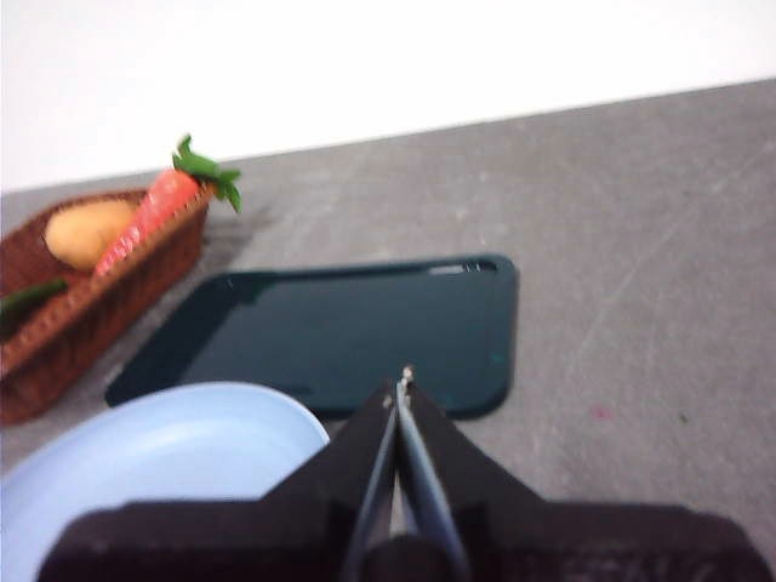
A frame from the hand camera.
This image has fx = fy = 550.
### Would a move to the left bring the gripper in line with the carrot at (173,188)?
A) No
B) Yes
B)

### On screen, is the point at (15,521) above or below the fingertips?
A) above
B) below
B)

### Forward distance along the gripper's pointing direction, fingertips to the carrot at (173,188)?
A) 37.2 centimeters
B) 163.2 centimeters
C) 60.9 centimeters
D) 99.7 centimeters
A)

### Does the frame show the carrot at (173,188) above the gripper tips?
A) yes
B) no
A)

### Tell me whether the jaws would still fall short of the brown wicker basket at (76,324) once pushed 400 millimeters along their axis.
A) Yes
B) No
B)

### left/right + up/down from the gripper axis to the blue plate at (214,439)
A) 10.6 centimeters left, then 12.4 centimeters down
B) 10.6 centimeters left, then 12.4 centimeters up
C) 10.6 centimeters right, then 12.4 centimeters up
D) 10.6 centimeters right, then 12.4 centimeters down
A)

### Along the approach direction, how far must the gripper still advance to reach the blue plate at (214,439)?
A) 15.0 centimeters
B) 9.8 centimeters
A)

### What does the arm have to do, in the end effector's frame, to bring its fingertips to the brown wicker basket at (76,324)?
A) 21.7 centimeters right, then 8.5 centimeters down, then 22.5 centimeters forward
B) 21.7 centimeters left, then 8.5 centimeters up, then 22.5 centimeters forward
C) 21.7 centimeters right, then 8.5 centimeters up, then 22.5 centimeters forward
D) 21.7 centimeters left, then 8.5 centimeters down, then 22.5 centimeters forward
D)

